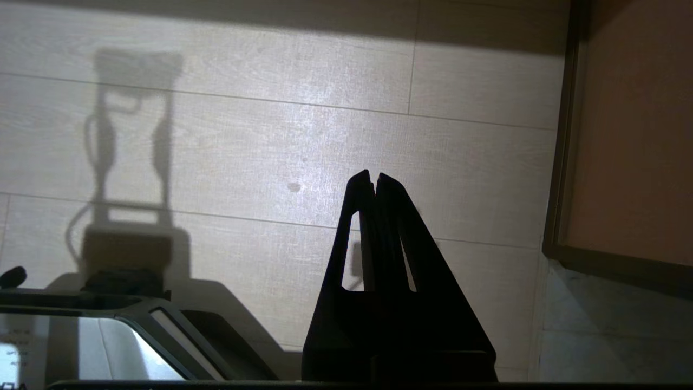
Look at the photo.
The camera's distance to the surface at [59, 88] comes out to 579 mm.
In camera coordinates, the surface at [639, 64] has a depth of 436 mm.
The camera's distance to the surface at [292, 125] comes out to 581 mm.
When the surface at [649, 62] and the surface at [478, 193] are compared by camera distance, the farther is the surface at [478, 193].
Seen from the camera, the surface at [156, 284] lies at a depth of 540 mm.
